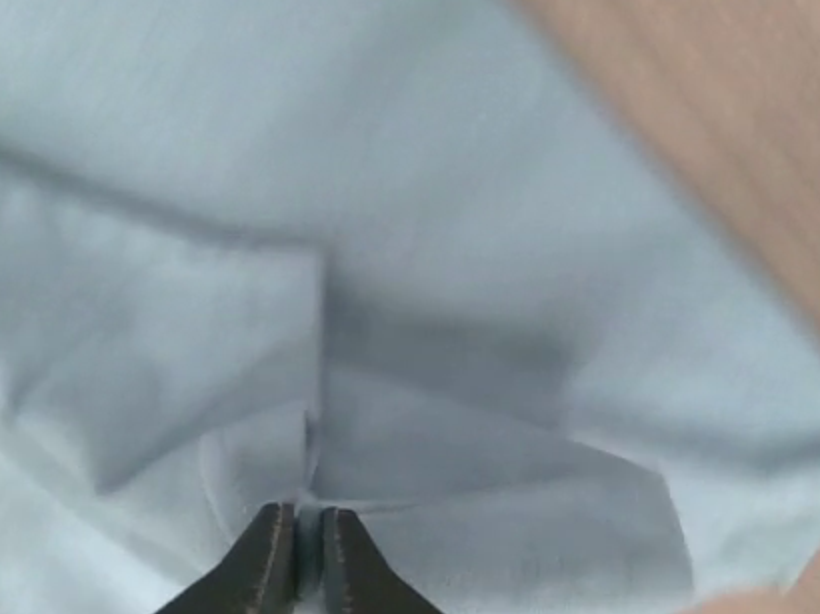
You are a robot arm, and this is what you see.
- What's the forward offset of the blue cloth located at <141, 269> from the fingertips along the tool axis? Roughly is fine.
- 3 in
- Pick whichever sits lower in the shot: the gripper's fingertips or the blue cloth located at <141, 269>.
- the gripper's fingertips
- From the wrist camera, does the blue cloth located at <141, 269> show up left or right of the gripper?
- left
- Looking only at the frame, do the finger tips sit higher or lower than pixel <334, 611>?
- higher
